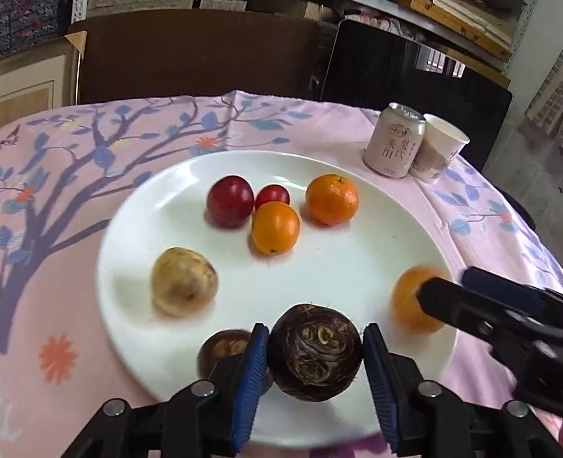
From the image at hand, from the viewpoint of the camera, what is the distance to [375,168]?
1.253 ft

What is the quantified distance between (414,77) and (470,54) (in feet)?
1.540

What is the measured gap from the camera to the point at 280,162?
0.293 meters

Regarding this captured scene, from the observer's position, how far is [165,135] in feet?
1.145

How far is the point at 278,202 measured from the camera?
0.226 m

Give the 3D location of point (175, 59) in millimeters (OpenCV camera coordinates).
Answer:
(-368, -571, 853)

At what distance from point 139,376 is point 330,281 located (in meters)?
0.151

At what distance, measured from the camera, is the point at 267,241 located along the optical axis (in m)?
0.214

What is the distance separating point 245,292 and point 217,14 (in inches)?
38.68

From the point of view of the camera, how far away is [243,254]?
0.225 m

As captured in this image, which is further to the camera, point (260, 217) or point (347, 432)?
point (260, 217)

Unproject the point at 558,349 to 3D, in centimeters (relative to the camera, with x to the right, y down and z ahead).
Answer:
(8.6, 3.6, 5.8)

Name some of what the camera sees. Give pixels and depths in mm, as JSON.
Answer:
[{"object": "pink can", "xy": [394, 141], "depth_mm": 348}, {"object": "tan round fruit", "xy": [183, 281], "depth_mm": 155}, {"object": "white plate", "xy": [368, 239], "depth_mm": 265}, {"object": "dark brown fruit", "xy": [315, 357], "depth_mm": 104}, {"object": "paper cup", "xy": [442, 146], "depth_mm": 350}]

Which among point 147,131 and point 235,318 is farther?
point 147,131

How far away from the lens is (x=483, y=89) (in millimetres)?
1030

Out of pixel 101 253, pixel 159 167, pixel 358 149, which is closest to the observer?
pixel 101 253

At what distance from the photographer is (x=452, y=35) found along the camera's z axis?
3.157 feet

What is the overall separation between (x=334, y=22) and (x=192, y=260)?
121.9 cm
